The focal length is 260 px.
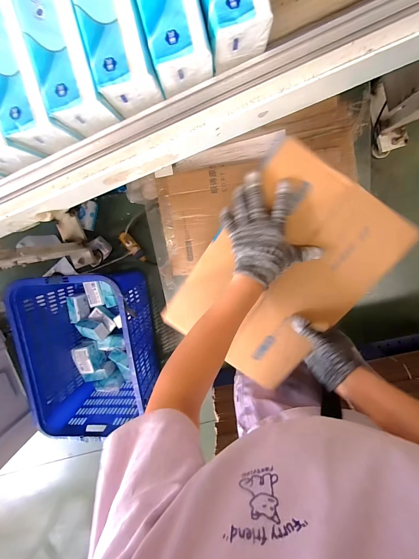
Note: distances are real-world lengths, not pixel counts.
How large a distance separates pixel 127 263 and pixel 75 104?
1048mm

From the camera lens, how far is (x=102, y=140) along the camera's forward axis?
1.014ft

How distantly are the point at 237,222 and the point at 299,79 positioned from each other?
19.0 centimetres

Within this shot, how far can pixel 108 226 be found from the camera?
120.1cm

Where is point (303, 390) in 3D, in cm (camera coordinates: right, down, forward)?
(17.8, 20.8, 48.2)

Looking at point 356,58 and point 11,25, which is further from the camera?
point 356,58

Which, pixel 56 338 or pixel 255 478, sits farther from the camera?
pixel 56 338

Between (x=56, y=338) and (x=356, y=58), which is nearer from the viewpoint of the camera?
(x=356, y=58)

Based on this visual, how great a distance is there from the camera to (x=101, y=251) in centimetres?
123.1

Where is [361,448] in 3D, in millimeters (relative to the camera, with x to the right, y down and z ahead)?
(137, 151, 229)

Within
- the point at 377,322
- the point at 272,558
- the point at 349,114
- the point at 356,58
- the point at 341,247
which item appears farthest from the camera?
the point at 377,322

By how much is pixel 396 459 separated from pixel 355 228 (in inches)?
11.47

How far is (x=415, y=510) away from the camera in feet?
0.588

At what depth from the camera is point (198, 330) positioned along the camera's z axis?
352 millimetres

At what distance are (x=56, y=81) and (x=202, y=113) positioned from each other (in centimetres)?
16.6

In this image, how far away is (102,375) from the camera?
4.350 ft

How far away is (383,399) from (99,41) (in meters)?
0.530

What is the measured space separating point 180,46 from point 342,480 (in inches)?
15.94

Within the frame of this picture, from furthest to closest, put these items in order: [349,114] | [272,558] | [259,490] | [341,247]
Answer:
1. [349,114]
2. [341,247]
3. [259,490]
4. [272,558]

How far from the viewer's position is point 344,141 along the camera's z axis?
2.075 feet

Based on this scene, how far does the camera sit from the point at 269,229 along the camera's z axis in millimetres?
372

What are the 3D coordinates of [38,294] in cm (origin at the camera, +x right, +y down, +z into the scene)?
(-73.4, 6.5, 109.9)

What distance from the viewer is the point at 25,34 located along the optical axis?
25.4cm
